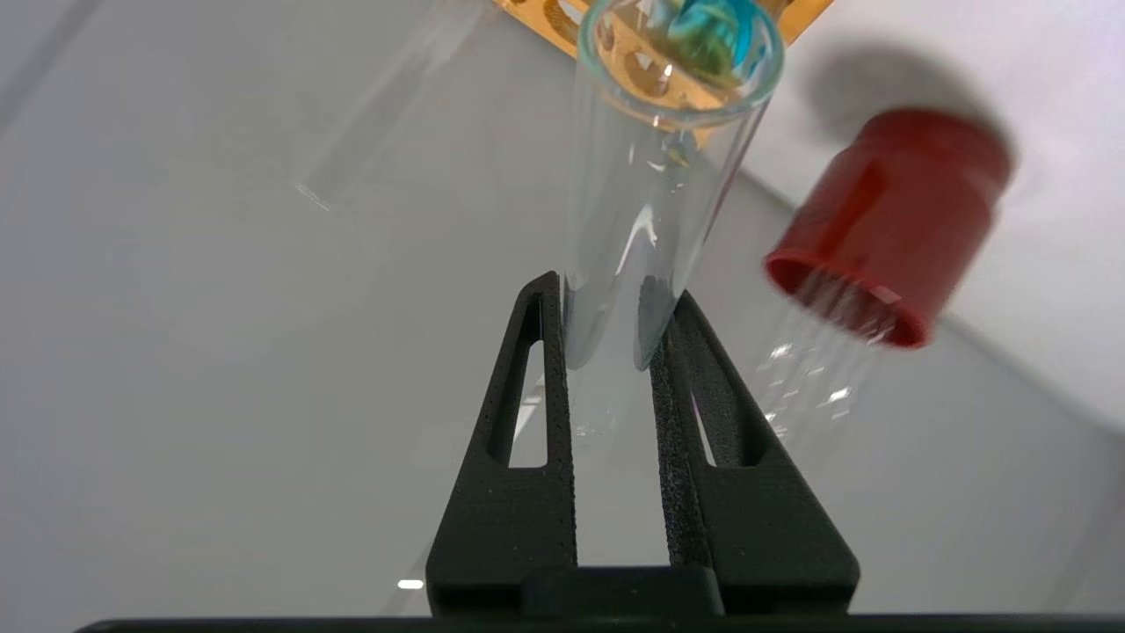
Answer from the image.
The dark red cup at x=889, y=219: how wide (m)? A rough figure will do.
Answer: 0.07 m
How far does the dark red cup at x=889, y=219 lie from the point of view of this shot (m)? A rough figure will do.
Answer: 0.24 m
